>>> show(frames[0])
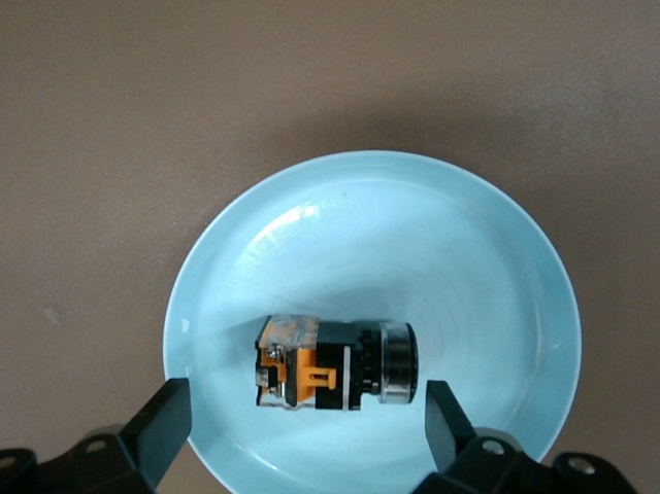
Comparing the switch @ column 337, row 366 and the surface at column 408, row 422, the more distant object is the surface at column 408, row 422.
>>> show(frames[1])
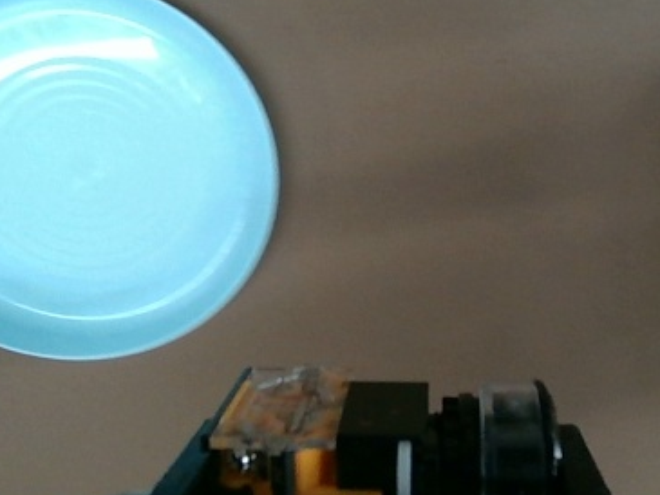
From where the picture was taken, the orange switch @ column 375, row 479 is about 12.8 cm away.
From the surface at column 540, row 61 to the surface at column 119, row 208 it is 23.1 cm.
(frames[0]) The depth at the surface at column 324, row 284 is 18.4 cm.
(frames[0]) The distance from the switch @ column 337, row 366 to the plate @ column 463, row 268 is 7.2 cm.
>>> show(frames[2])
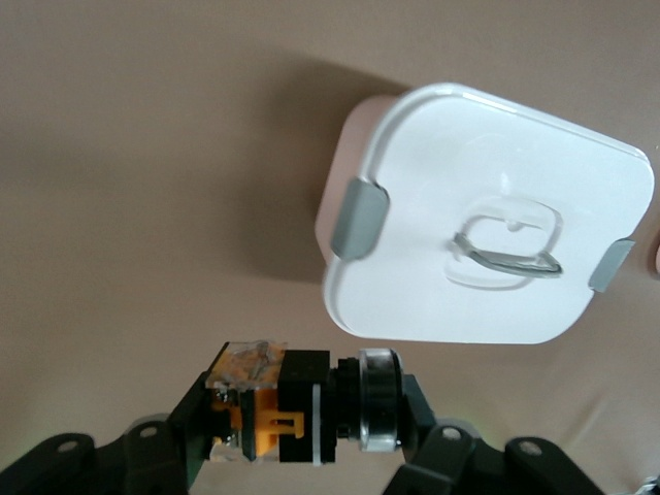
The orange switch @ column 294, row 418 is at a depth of 12.6 cm.
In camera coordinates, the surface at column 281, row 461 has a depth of 12.8 cm.
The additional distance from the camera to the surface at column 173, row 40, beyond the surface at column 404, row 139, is 5.6 cm.
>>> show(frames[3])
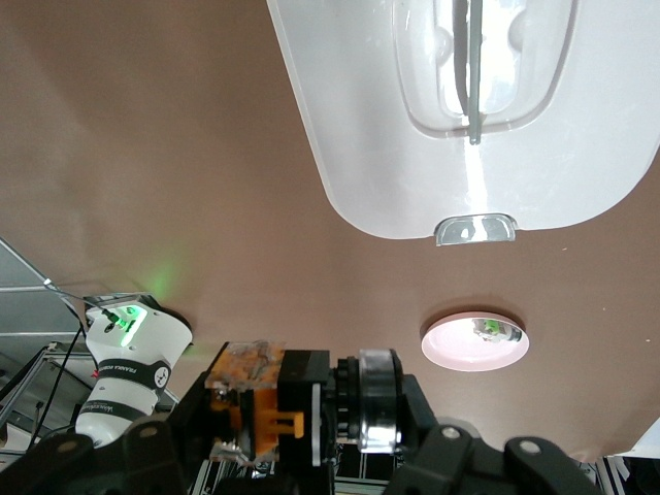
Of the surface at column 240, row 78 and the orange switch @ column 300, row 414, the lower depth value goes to the orange switch @ column 300, row 414.
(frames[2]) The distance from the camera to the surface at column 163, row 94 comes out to 37.4 cm.
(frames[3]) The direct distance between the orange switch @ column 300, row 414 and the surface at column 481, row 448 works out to 5.4 cm.
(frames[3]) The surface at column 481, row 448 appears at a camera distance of 11.2 cm.
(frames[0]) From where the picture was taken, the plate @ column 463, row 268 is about 17.9 cm away.
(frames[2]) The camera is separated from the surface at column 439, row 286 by 38.0 cm.
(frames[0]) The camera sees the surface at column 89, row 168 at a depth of 18.2 cm.
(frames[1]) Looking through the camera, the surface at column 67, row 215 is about 36.3 cm away.
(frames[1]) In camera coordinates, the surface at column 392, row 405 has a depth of 13.9 cm.
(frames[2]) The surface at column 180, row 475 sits 8.7 cm from the camera.
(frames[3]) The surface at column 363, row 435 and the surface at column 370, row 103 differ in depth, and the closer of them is the surface at column 363, row 435.
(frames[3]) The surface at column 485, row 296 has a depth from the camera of 63.8 cm.
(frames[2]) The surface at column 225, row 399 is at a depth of 12.9 cm.
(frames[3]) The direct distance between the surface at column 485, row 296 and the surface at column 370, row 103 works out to 46.4 cm.
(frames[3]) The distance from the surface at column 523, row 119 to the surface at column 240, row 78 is 29.0 cm.
